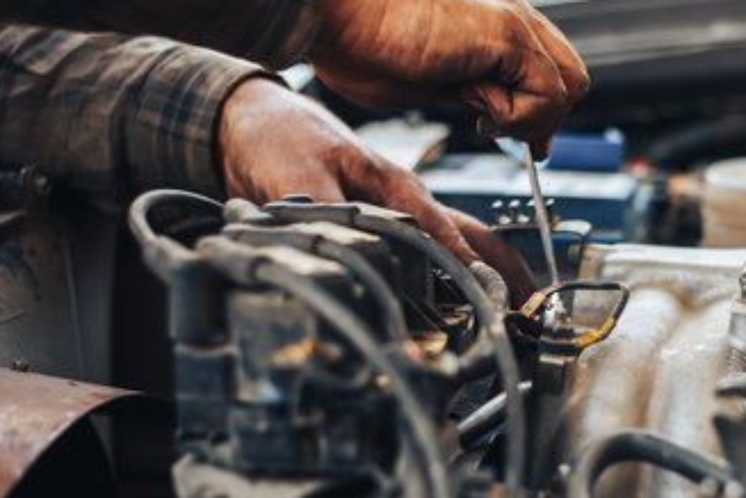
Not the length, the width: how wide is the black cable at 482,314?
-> 0.9 centimetres
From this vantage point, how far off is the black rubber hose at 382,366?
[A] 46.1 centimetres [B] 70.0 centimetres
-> [B] 70.0 centimetres
